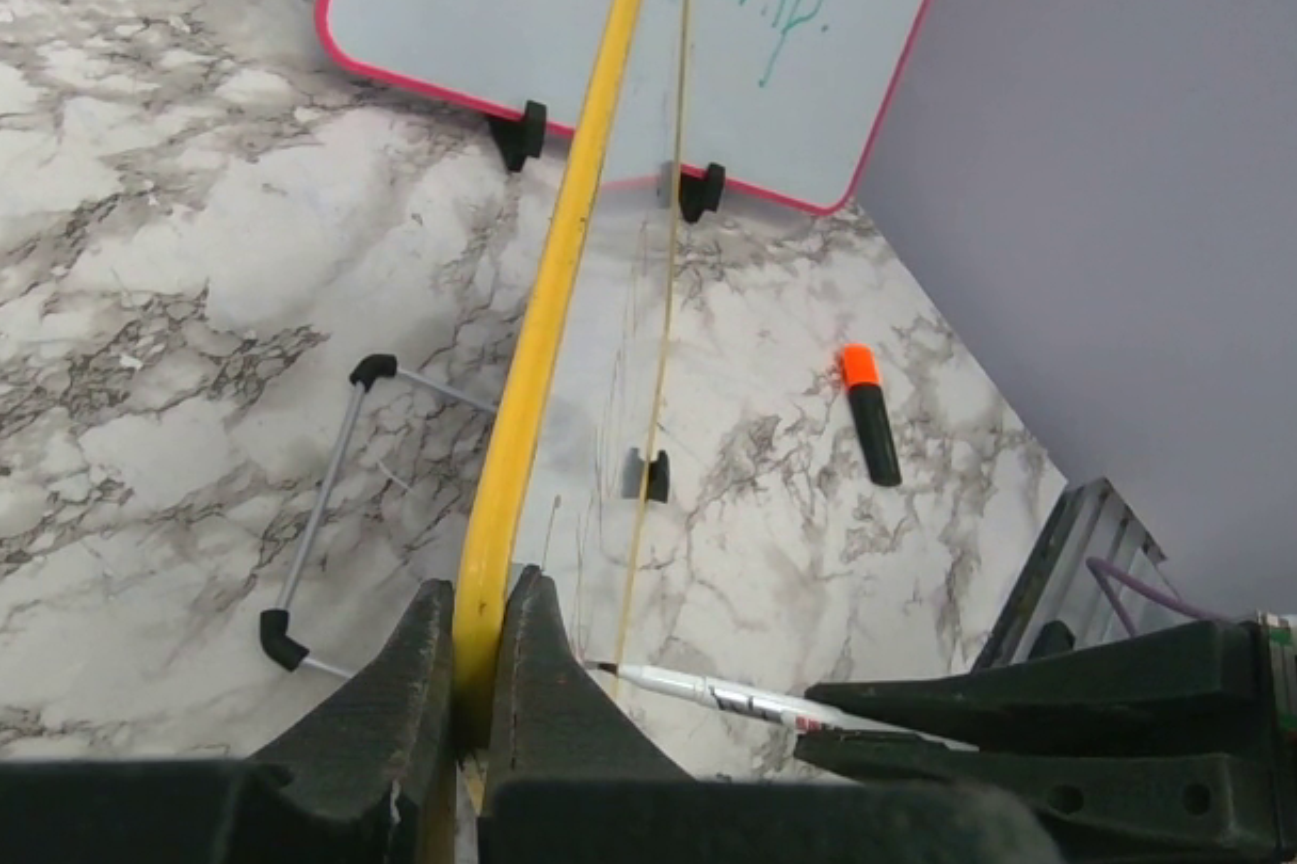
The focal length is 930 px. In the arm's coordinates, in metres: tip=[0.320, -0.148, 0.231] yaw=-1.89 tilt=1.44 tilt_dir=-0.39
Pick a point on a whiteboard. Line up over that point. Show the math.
Whiteboard: at (472, 33)
Going straight down, the gripper lands at: (180, 830)
Gap right in the picture ≈ 0.064 m
Gap up in the picture ≈ 0.414 m
Picture right, in the arm's axes = (cos(yaw), sin(yaw)) = (cos(-1.89), sin(-1.89)) = (-0.314, -0.949)
Picture up, in the arm's axes = (-sin(yaw), cos(yaw)) = (0.949, -0.314)
Move = gap right * picture right + gap up * picture up = 0.064 * (-0.314, -0.949) + 0.414 * (0.949, -0.314) = (0.373, -0.191) m
Goal = tip + move = (0.320, -0.148) + (0.373, -0.191) = (0.693, -0.339) m
Length of the move = sqrt(0.373^2 + (-0.191)^2) = 0.419 m
Lined up before moving (within 0.02 m)? 0.419 >= 0.02, so no
